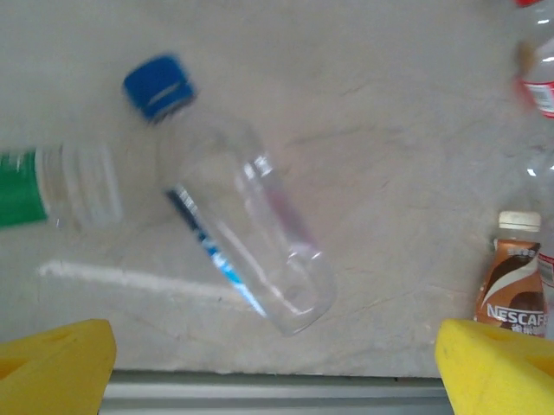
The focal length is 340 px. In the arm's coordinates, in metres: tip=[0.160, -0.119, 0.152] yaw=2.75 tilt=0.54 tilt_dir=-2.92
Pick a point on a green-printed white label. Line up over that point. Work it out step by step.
Green-printed white label: pixel (22, 207)
Going straight down, the gripper lands at: (178, 235)
Gap right in the image ≈ -0.071 m
Gap up in the image ≈ 0.029 m
Image right, in the arm's axes = (cos(yaw), sin(yaw)) = (cos(2.75), sin(2.75)) = (-0.924, 0.382)
Image up, in the arm's axes = (-sin(yaw), cos(yaw)) = (-0.382, -0.924)
Move = gap right × image right + gap up × image up = -0.071 × (-0.924, 0.382) + 0.029 × (-0.382, -0.924) = (0.055, -0.054) m
Goal = tip + move = (0.160, -0.119) + (0.055, -0.054) = (0.215, -0.173) m
Distance to move = √(0.055² + (-0.054)²) = 0.077 m
Lined up already (within 0.02 m)? 0.077 ≥ 0.02, so no
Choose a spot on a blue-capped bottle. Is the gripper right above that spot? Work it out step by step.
Blue-capped bottle: pixel (220, 181)
Going straight down, the gripper lands at: (178, 235)
Gap right in the image ≈ 0.027 m
Gap up in the image ≈ 0.034 m
Image right, in the arm's axes = (cos(yaw), sin(yaw)) = (cos(2.75), sin(2.75)) = (-0.924, 0.382)
Image up, in the arm's axes = (-sin(yaw), cos(yaw)) = (-0.382, -0.924)
Move = gap right × image right + gap up × image up = 0.027 × (-0.924, 0.382) + 0.034 × (-0.382, -0.924) = (-0.038, -0.021) m
Goal = tip + move = (0.160, -0.119) + (-0.038, -0.021) = (0.122, -0.140) m
Distance to move = √((-0.038)² + (-0.021)²) = 0.043 m
Lined up (within 0.02 m)? 0.043 ≥ 0.02, so no
